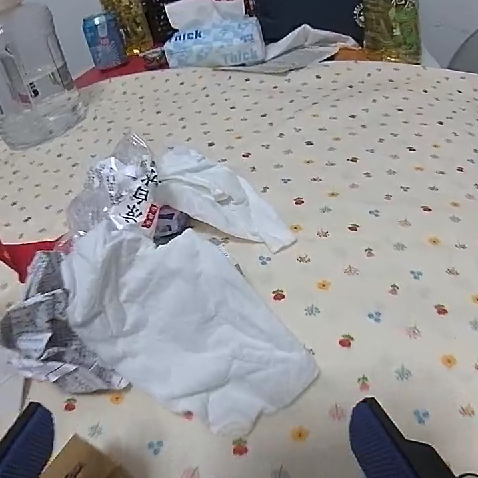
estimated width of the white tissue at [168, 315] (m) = 0.07
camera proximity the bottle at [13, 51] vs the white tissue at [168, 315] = white tissue
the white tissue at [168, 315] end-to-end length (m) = 0.11
